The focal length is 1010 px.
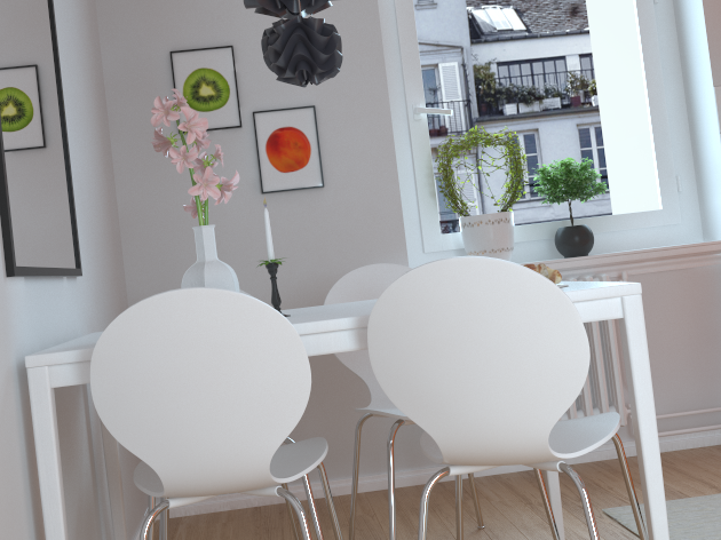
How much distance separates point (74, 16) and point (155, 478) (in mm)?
1751

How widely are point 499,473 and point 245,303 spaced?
2.32 meters

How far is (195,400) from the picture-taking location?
6.51 ft

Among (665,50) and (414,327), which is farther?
(665,50)

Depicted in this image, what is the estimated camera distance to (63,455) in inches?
95.1

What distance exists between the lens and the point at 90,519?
268 centimetres

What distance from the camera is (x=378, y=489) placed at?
13.0ft

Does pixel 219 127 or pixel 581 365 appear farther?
pixel 219 127

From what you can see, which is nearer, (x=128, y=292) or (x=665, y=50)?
(x=128, y=292)

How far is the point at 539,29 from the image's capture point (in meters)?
4.22

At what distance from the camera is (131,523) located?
11.0 ft

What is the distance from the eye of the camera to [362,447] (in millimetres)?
3968

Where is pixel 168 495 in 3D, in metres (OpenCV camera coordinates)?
(-0.40, 0.47, 2.10)

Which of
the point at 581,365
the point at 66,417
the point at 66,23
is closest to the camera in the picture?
the point at 581,365

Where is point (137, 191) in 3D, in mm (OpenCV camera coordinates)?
(-859, -303, 3885)

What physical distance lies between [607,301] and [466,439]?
1.39 feet

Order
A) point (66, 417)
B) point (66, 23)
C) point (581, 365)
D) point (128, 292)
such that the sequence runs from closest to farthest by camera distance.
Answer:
point (581, 365)
point (66, 417)
point (66, 23)
point (128, 292)

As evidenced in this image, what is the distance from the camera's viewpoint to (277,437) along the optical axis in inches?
80.0

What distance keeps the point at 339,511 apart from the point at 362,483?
0.94 ft

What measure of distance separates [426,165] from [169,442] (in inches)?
93.3

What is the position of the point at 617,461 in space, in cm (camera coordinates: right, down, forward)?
(99, 74, 399)

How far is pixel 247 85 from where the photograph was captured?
393cm

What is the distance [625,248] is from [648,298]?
273 mm
